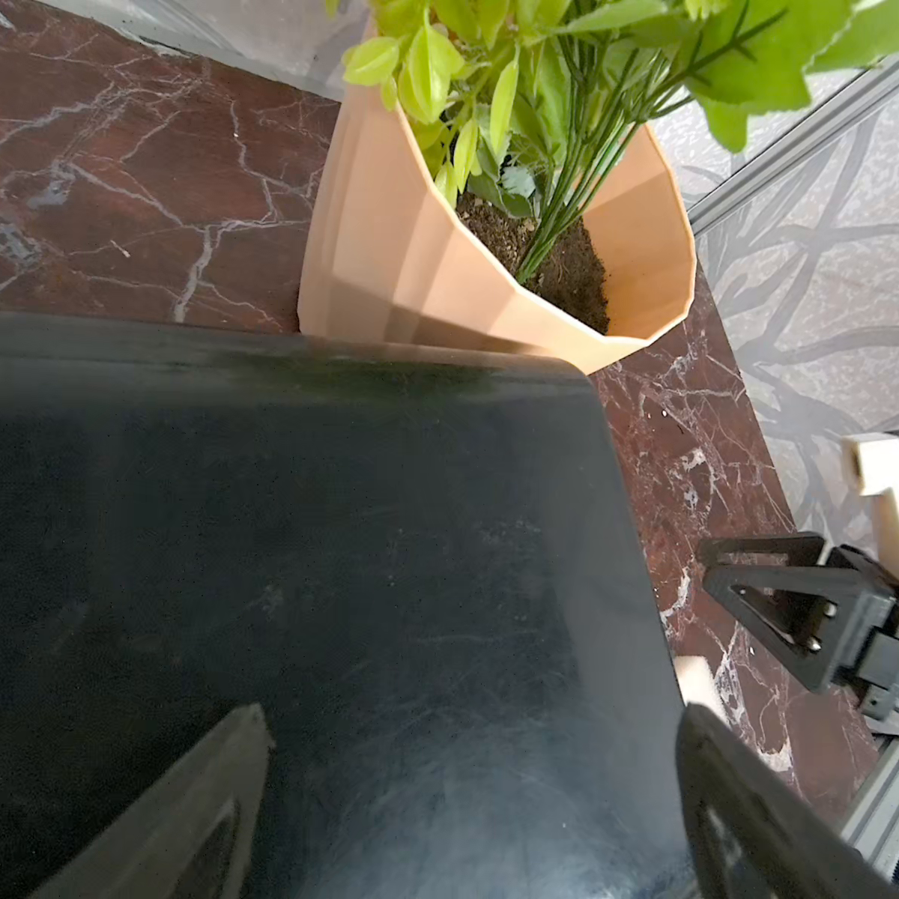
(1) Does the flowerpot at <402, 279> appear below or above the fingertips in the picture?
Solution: above
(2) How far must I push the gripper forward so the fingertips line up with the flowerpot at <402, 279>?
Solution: about 0.160 m
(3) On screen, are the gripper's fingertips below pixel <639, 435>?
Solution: yes
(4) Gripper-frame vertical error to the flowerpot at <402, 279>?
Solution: up by 0.051 m
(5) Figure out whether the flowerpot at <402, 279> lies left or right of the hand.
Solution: left
